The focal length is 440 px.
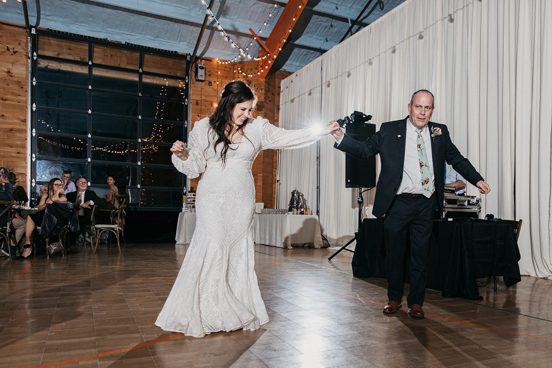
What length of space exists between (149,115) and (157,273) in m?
6.75

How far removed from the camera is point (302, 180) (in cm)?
1061

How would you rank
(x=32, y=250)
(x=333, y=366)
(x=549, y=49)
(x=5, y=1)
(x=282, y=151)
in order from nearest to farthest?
(x=333, y=366) < (x=549, y=49) < (x=32, y=250) < (x=5, y=1) < (x=282, y=151)

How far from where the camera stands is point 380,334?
263cm

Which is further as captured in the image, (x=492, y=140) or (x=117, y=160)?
(x=117, y=160)

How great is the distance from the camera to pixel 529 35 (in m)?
5.41

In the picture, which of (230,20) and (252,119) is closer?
(252,119)

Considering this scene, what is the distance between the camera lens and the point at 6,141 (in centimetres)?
940

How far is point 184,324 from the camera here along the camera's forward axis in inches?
98.5

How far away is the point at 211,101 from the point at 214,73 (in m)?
0.75

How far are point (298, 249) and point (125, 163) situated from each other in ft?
16.2

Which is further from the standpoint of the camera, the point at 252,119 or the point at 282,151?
the point at 282,151

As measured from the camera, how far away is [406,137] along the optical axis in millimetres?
3170

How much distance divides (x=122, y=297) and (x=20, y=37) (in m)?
8.60

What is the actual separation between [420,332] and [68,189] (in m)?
8.17

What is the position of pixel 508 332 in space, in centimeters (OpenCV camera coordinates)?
(144, 93, 271)

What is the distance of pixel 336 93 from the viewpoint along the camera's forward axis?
9.59m

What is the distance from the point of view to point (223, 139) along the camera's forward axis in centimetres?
269

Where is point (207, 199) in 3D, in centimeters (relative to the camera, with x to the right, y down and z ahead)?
(-42, 10, 268)

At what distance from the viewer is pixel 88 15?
9.48 meters

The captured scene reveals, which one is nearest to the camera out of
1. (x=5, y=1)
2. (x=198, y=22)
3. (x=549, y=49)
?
(x=549, y=49)

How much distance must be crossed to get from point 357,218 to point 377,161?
4.15 ft

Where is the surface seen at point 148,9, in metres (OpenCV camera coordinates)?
(-2.70, -3.70, 9.23)
